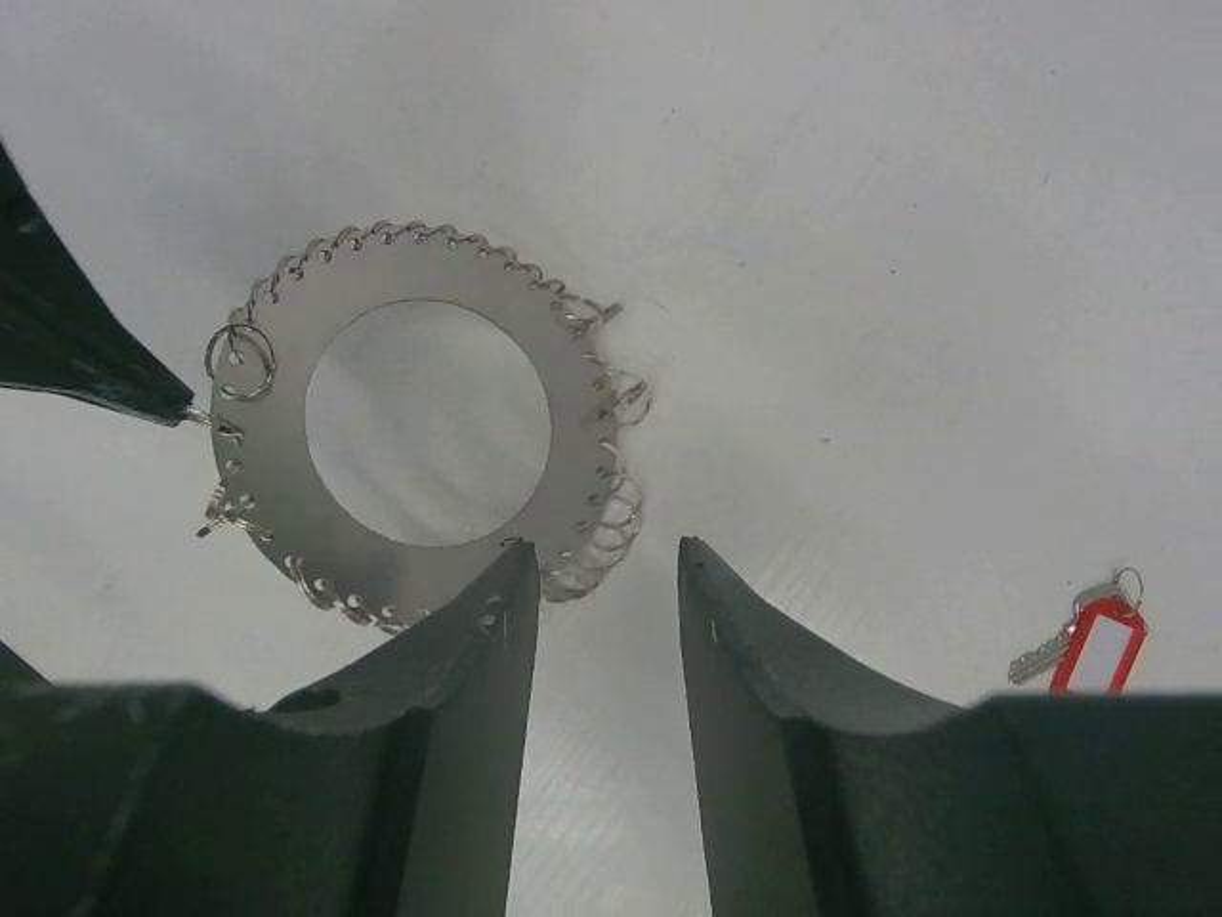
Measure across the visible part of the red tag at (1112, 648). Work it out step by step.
Actual size ≈ 2.3 cm
Opposite edges: (1073, 635), (1137, 657)
Size in pixels = √((1137 − 1073)² + (657 − 635)²) = 68 px
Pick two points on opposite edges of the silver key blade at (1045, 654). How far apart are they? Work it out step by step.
Actual size ≈ 2.7 cm
Opposite edges: (1008, 678), (1070, 640)
Size in pixels = √((1070 − 1008)² + (678 − 640)²) = 73 px
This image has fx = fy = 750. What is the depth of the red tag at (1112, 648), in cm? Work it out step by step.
Depth = focal length × actual size / size in pixels = 750 × 2.3 / 68 = 25.4 cm
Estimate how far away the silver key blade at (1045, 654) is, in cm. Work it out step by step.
Depth = focal length × actual size / size in pixels = 750 × 2.7 / 73 = 27.7 cm
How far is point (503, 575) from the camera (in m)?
0.124
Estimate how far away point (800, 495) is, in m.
0.286
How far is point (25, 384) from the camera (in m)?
0.164
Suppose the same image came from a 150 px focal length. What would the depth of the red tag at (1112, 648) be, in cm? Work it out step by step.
Depth = focal length × actual size / size in pixels = 150 × 2.3 / 68 = 5.1 cm
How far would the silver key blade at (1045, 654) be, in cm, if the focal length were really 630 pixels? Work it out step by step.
Depth = focal length × actual size / size in pixels = 630 × 2.7 / 73 = 23.3 cm
